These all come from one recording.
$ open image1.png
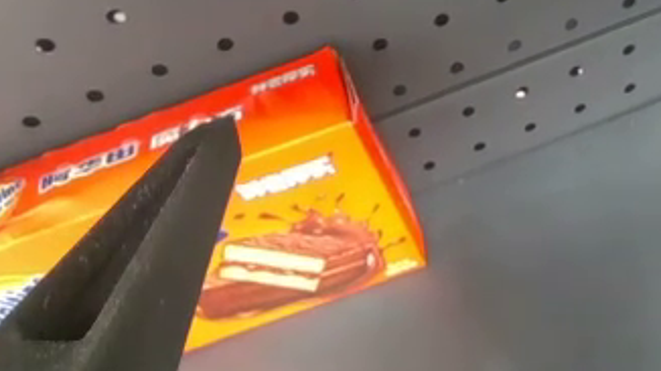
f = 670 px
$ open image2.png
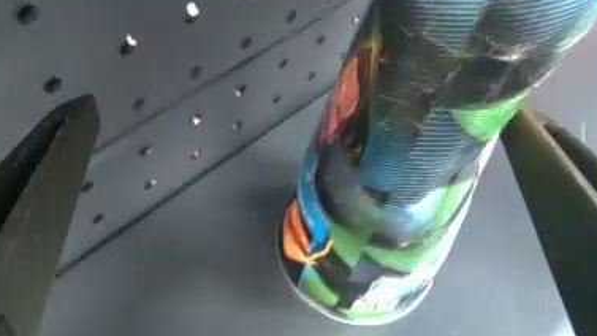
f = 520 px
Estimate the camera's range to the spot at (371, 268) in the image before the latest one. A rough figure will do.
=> That's 0.28 m.
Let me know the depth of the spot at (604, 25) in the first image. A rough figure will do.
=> I'd say 0.25 m.
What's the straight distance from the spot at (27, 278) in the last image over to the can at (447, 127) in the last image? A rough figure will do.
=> They're about 0.09 m apart.
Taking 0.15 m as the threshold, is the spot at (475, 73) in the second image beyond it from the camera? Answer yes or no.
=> No
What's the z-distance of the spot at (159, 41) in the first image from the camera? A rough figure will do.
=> It's 0.23 m away.
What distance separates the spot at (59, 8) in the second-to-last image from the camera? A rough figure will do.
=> The camera is 0.22 m from the spot at (59, 8) in the second-to-last image.
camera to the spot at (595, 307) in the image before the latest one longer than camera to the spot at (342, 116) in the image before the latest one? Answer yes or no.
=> Yes
